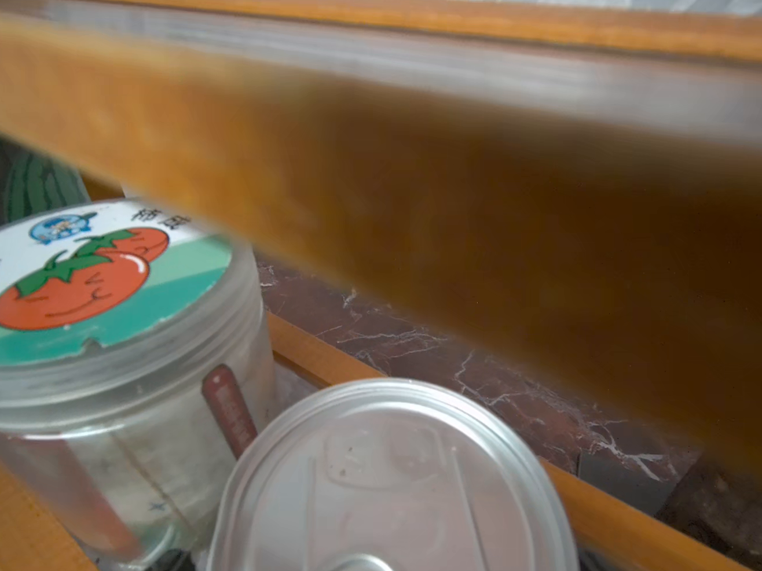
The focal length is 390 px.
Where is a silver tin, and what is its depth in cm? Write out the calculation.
Pixel: (393, 562)
Endpoints: (215, 532), (570, 532)
Span in pixels = 570 - 215 = 355 px
Physical span ~ 7.5 cm
Distance = focal length * physical span / span in pixels = 390 * 7.5 / 355 = 8.2 cm
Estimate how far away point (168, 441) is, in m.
0.101
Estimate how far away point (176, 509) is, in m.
0.116
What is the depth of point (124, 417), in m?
0.090
